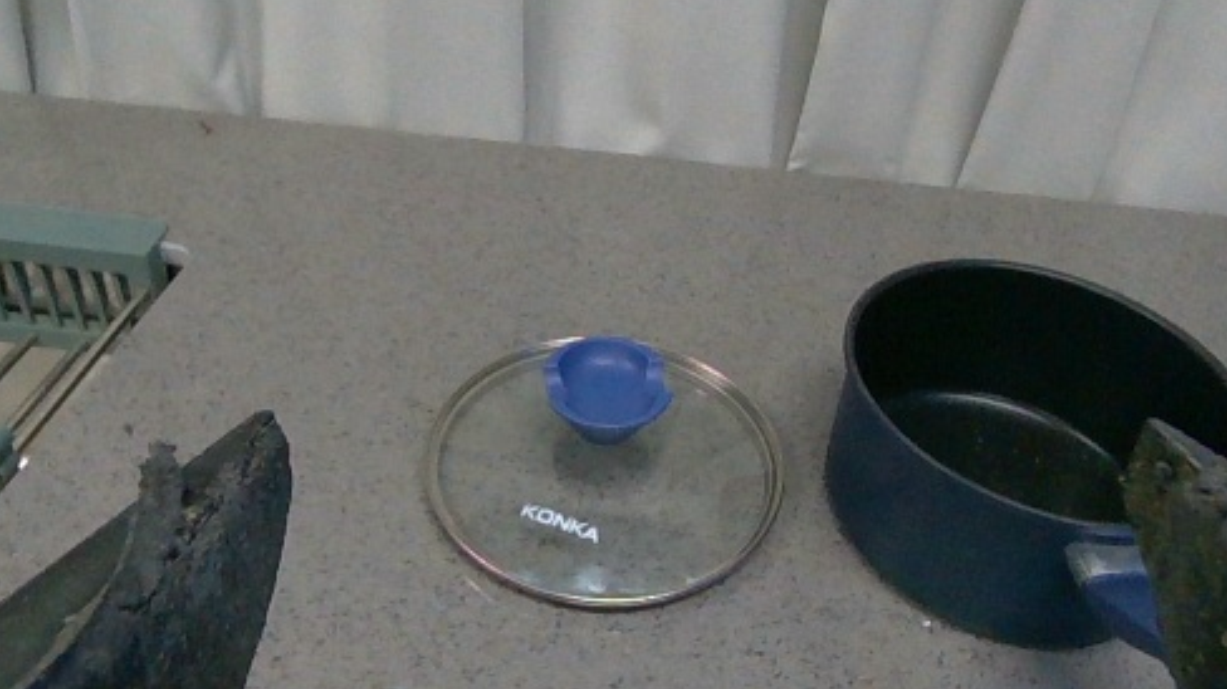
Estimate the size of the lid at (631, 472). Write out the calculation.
Physical size ≈ 16.7 cm
Endpoints: (428, 472), (780, 472)
Apparent size = 780 - 428 = 352 px
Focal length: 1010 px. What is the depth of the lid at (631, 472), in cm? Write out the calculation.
Distance from the camera = focal length * physical size / apparent size = 1010 * 16.7 / 352 = 47.9 cm
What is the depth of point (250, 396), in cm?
51.0
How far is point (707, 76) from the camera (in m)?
0.706
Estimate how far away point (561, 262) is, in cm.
62.5
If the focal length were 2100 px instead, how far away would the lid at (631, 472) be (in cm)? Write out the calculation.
Distance from the camera = focal length * physical size / apparent size = 2100 * 16.7 / 352 = 99.6 cm
